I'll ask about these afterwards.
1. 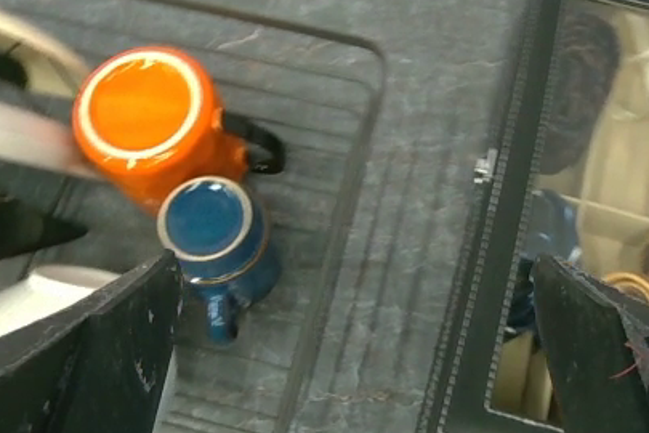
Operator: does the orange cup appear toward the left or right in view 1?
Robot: Left
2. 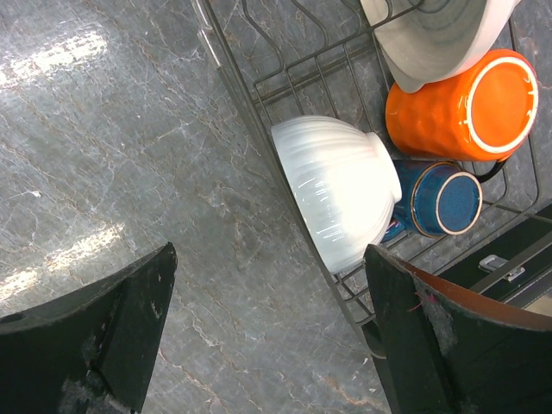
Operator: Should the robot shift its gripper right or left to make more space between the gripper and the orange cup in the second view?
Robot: Left
